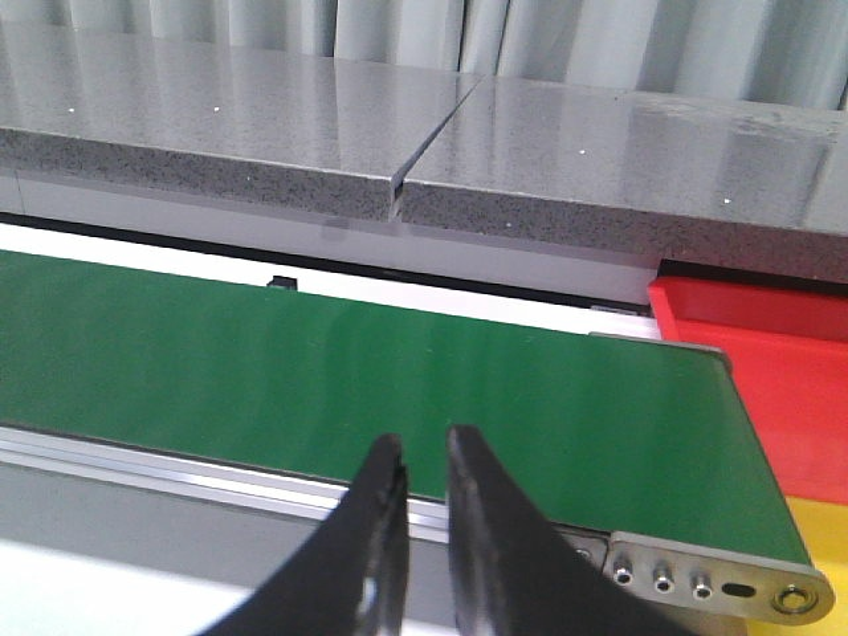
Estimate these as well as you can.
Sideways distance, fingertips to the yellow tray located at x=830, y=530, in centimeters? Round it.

20 right

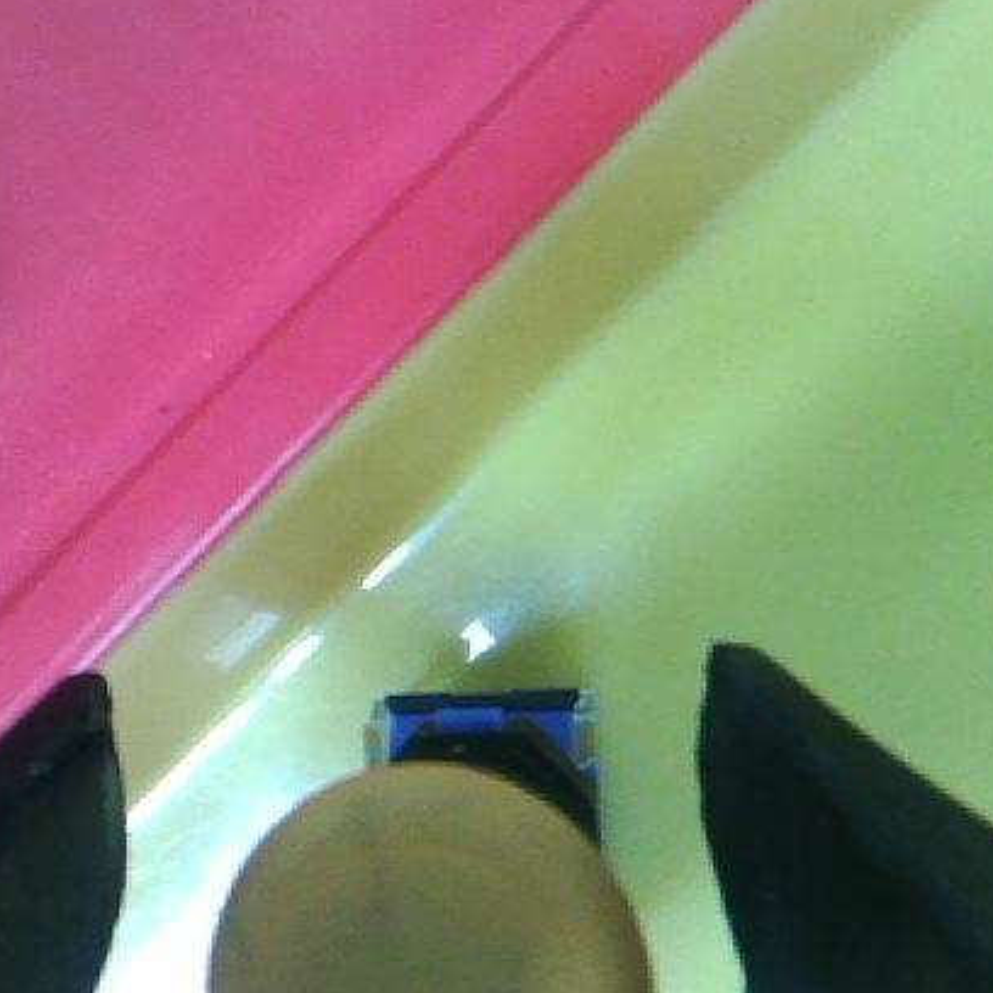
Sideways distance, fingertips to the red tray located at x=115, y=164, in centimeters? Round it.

5 left

